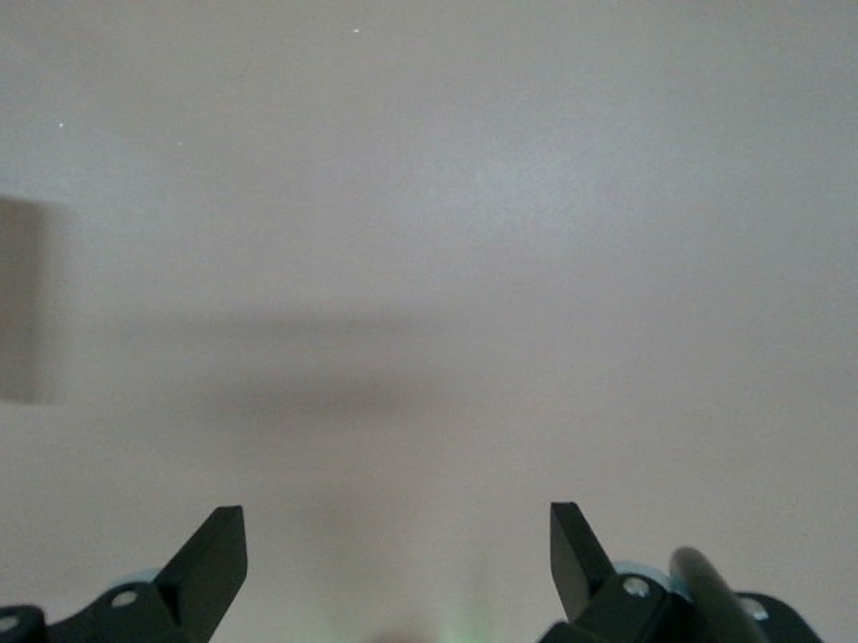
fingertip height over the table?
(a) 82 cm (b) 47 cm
(b) 47 cm

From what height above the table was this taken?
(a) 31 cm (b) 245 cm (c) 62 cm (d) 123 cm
(c) 62 cm

